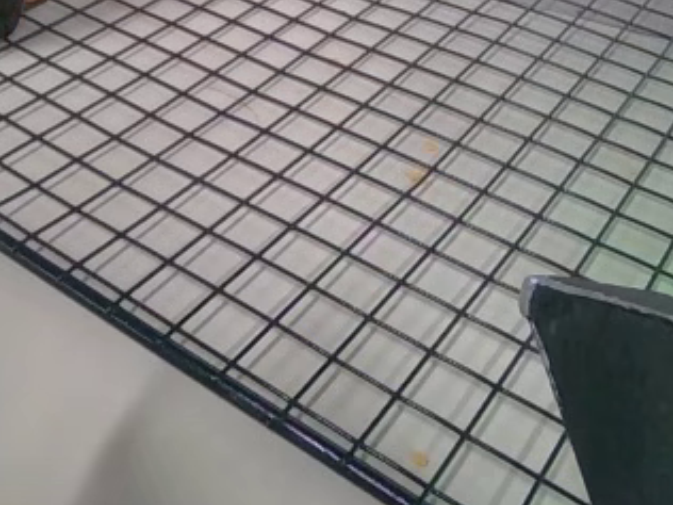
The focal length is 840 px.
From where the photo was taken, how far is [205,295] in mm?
164

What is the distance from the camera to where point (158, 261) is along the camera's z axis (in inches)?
6.64

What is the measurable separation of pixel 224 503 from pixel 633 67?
188 mm

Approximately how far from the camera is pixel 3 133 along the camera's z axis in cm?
19.3

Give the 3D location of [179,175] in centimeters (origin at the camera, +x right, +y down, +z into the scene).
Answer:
(-3.6, -1.8, 19.1)

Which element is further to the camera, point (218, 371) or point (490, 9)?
point (490, 9)

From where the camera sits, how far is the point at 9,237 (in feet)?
0.55

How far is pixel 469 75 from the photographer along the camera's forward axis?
0.795ft

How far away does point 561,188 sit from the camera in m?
0.21

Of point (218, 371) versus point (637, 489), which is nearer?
point (637, 489)

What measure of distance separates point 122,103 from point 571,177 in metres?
0.11

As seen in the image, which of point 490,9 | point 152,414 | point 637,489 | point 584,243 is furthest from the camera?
point 490,9

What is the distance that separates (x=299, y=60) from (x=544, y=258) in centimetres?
9.1

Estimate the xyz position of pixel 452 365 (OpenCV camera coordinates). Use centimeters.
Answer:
(2.1, 2.0, 16.1)

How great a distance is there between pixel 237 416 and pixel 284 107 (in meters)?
0.10

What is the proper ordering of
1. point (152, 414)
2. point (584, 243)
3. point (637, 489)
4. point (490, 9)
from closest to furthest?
point (637, 489) → point (152, 414) → point (584, 243) → point (490, 9)

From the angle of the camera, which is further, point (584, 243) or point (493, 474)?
point (584, 243)

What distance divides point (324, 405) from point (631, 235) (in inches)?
3.53

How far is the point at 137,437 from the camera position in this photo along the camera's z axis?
13.8 cm

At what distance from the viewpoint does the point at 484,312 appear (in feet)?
0.57

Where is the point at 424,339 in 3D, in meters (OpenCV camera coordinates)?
(0.016, 0.016, 0.165)

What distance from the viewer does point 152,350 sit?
15.2cm

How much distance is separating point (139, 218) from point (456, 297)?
6.8 cm
